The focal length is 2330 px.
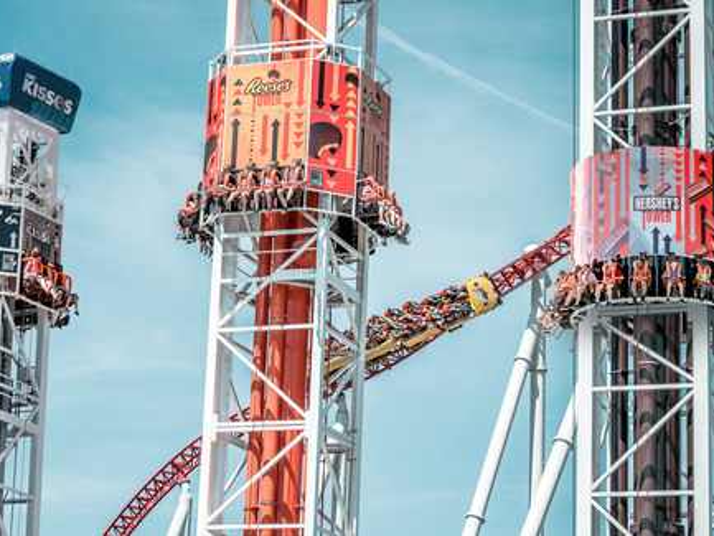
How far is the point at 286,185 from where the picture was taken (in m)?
65.8

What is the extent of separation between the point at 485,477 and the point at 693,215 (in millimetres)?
13647

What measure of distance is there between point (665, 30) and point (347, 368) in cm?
1327

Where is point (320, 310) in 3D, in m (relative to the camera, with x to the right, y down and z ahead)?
(-1.01, 1.19, 64.80)

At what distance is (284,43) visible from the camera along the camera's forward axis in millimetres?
68229

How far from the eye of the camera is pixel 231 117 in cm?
6752

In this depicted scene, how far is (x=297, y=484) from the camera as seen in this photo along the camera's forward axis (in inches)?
2571

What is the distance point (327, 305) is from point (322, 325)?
1713mm

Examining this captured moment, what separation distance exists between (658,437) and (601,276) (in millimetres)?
4529

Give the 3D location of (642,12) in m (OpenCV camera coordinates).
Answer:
(7.91, -7.09, 64.67)

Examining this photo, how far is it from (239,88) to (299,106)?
1927mm

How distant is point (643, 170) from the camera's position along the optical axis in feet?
206

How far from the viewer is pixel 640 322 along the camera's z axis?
205 ft

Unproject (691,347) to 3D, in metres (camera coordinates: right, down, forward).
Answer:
(8.89, 2.10, 61.96)

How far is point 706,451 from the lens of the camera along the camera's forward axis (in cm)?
5999

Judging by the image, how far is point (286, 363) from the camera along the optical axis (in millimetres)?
66293

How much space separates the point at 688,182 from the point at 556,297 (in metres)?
4.69

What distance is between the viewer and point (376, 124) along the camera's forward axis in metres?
69.0
